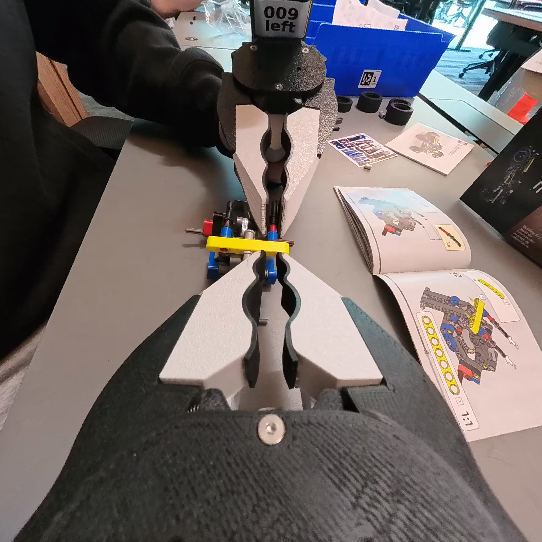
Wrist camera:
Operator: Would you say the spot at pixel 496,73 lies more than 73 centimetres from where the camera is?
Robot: Yep
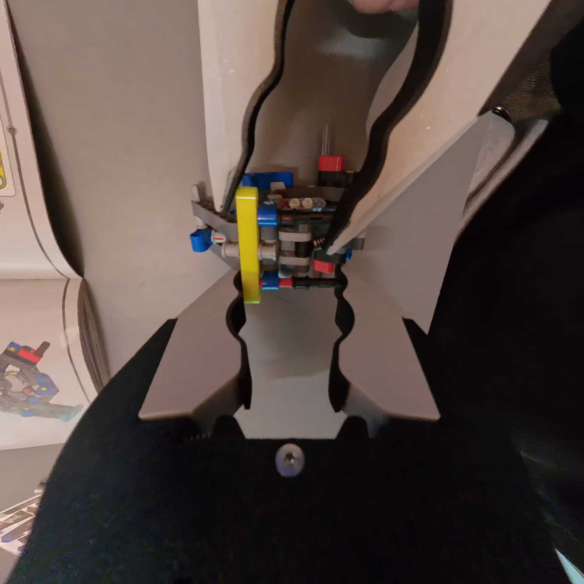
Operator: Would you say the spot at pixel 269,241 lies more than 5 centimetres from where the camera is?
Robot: Yep
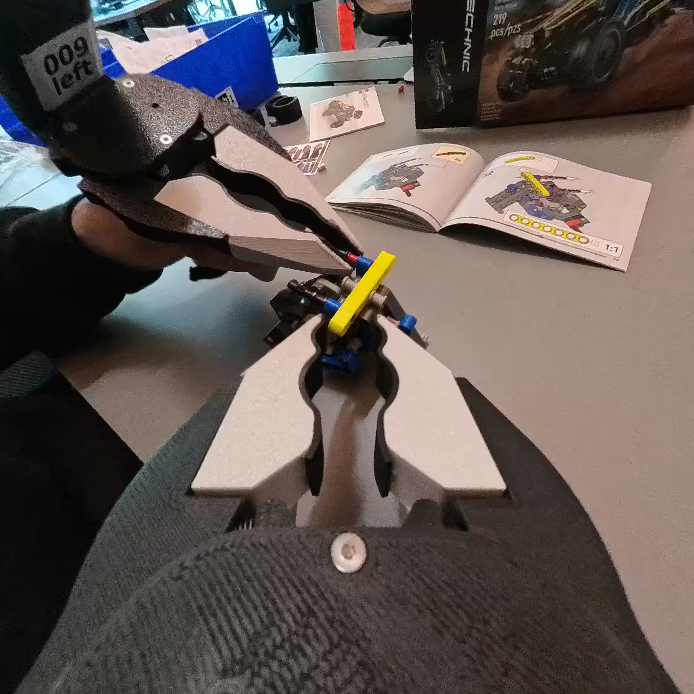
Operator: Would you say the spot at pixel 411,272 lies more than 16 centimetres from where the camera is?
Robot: Yep
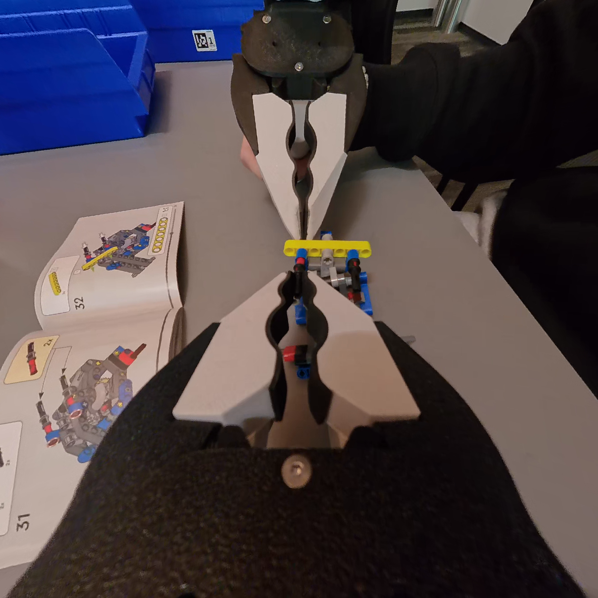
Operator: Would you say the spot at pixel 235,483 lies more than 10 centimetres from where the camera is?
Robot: Nope
